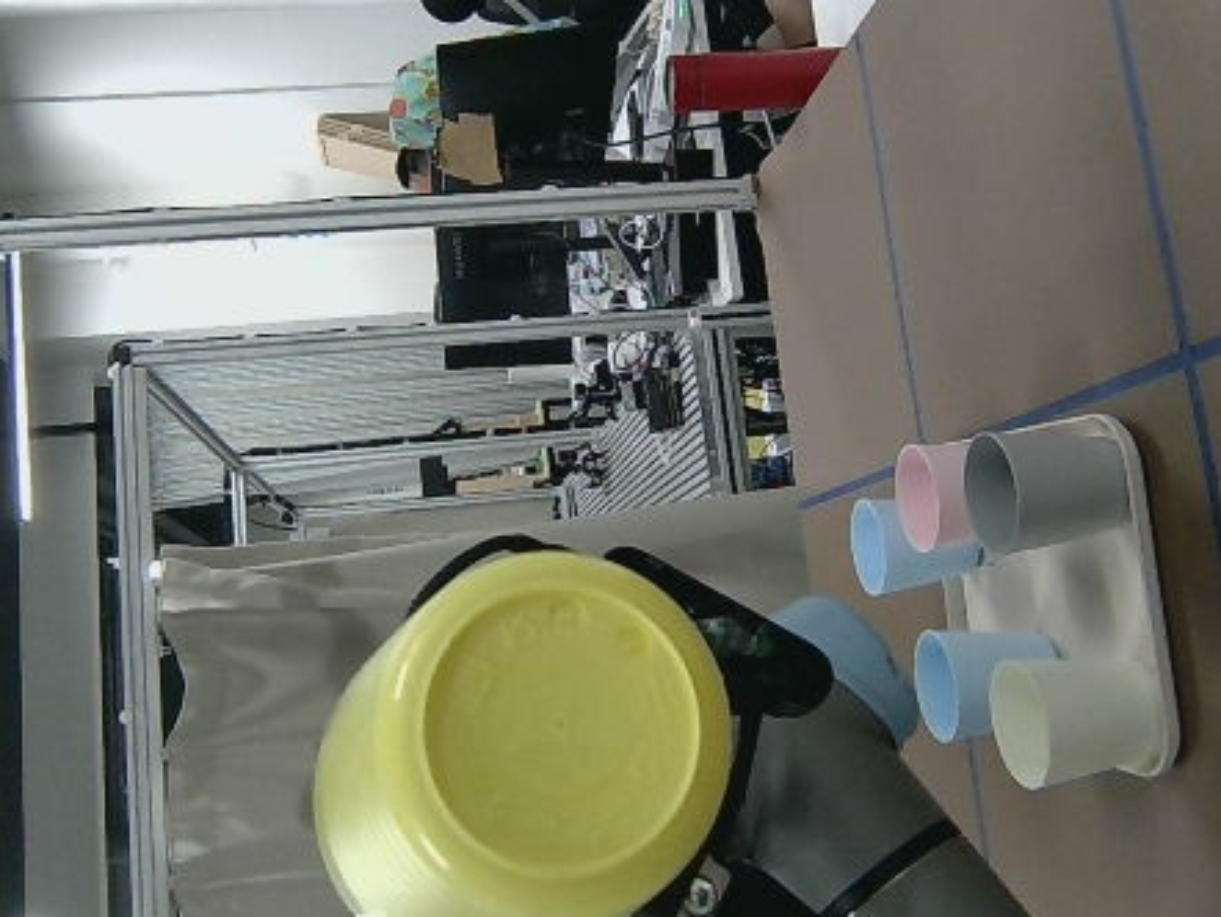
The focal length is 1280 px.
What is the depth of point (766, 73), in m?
1.40
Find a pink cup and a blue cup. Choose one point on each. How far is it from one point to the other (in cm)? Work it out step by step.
Pink cup: pixel (929, 468), depth ≈ 87.0 cm
Blue cup: pixel (888, 564), depth ≈ 96.3 cm
Difference across the image ≈ 7.9 cm
Depth difference = 96.3 - 87.0 = 9.3 cm
Total distance = sqrt(difference across the image^2 + depth difference^2) = sqrt(7.9^2 + 9.3^2) = 12.2 cm
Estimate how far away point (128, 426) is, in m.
2.09
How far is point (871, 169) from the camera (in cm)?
117.2
